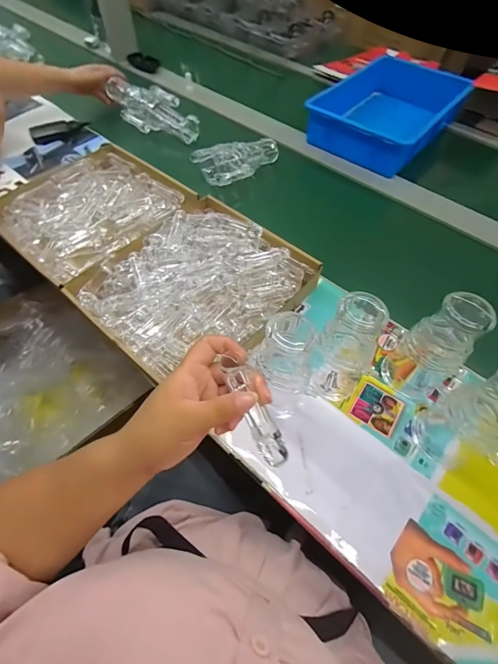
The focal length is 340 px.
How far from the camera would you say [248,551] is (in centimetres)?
41.9

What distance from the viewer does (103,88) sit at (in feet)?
2.984

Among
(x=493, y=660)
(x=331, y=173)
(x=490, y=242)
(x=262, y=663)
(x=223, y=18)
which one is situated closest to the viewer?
(x=262, y=663)

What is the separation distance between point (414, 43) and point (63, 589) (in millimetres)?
2385

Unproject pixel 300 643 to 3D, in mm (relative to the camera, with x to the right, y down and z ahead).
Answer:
(39, 237, 261)

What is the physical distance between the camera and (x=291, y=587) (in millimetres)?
393

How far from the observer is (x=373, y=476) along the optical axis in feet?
1.460

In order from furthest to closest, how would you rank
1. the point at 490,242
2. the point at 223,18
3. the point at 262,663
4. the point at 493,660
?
the point at 223,18 → the point at 490,242 → the point at 493,660 → the point at 262,663

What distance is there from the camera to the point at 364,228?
0.946m

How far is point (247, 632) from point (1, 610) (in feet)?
0.548

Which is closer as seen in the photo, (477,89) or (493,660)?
(493,660)

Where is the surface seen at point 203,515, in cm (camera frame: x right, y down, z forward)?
(-6.3, 25.7, 47.8)

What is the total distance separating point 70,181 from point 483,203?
1110 millimetres

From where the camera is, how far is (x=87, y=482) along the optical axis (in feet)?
0.901

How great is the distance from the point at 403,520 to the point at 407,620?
9.5 cm

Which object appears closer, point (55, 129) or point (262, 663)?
point (262, 663)

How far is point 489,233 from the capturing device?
2.548 ft

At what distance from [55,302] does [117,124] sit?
1.744 feet

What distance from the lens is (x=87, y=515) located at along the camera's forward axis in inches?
11.55

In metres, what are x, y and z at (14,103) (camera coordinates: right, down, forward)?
(-0.615, -0.601, 0.900)

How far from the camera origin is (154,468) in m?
0.277

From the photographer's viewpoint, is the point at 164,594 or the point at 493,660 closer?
the point at 164,594

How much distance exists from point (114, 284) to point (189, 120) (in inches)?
20.63
